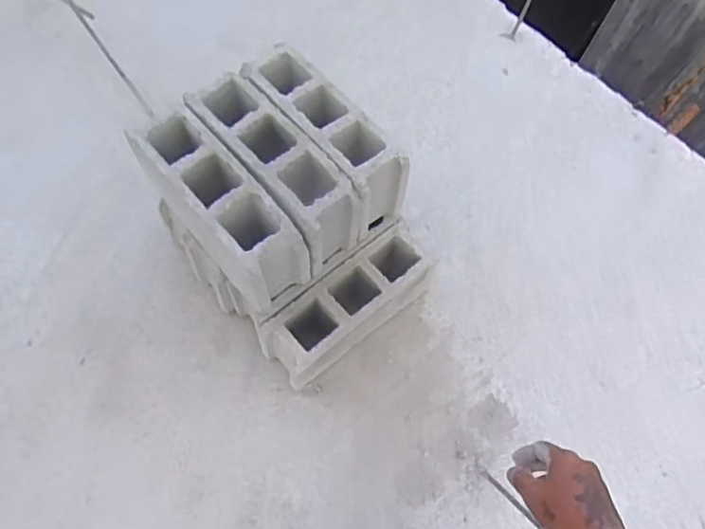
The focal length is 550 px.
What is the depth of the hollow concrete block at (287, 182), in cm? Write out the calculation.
Edges: (220, 77), (349, 251)
Physical span ≈ 41.5 cm
Span in the image = √((349 - 220)² + (251 - 77)²) = 217 px
Distance from the camera = focal length · physical span / span in the image = 550 · 41.5 / 217 = 105.2 cm
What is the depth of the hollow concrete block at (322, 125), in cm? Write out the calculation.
Edges: (273, 47), (399, 215)
Physical span ≈ 43.0 cm
Span in the image = √((399 - 273)² + (215 - 47)²) = 210 px
Distance from the camera = focal length · physical span / span in the image = 550 · 43.0 / 210 = 112.6 cm
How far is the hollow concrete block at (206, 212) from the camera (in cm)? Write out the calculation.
Edges: (155, 121), (294, 285)
Physical span ≈ 41.0 cm
Span in the image = √((294 - 155)² + (285 - 121)²) = 215 px
Distance from the camera = focal length · physical span / span in the image = 550 · 41.0 / 215 = 104.9 cm
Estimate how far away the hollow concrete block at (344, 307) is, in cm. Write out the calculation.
Edges: (265, 356), (415, 244)
Physical span ≈ 40.5 cm
Span in the image = √((415 - 265)² + (356 - 244)²) = 187 px
Distance from the camera = focal length · physical span / span in the image = 550 · 40.5 / 187 = 119.1 cm
